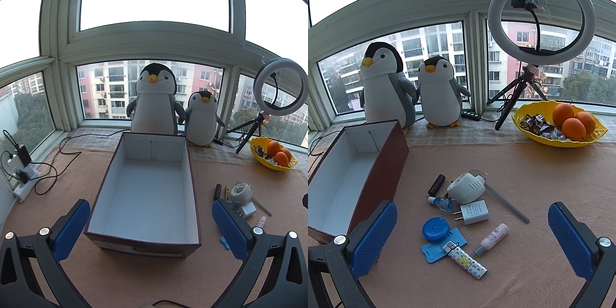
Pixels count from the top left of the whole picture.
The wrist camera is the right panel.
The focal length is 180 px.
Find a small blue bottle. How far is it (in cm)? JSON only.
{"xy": [442, 203], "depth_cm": 32.7}
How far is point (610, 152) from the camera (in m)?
0.425
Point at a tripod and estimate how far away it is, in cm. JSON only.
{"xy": [529, 76], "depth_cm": 46.3}
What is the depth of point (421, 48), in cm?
50.6
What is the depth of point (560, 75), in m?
0.558
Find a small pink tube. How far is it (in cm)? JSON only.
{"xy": [492, 239], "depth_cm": 27.4}
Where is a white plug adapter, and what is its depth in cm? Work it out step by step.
Location: (474, 212)
Endpoints: (468, 203), (473, 223)
Size in the image = √((473 − 468)² + (223 − 203)²) = 21 px
Real size ≈ 3.8 cm
Distance from the camera = focal length × real size ÷ size in the image = 180 × 3.8 ÷ 21 = 32.6 cm
